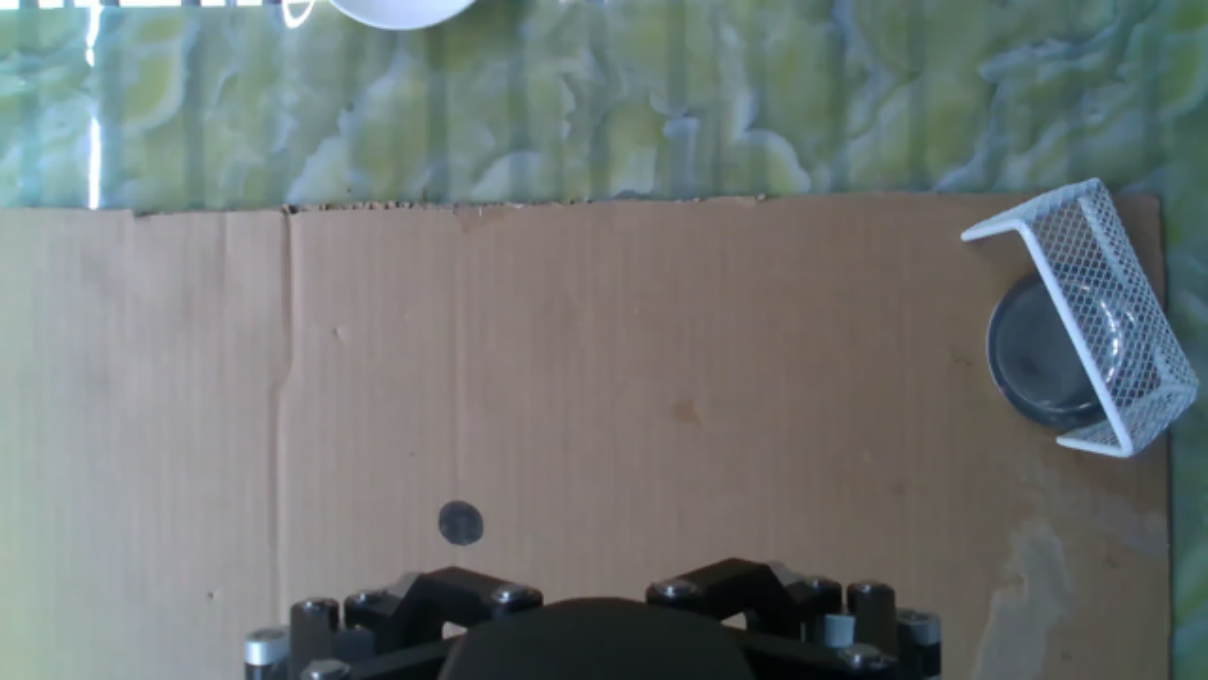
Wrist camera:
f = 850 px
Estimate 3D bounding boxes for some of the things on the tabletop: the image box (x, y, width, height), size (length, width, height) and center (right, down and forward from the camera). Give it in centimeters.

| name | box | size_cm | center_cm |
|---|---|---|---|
| white wire mesh basket | [961, 179, 238, 278] | [11.9, 7.4, 6.3] | [21.4, -1.3, 38.8] |

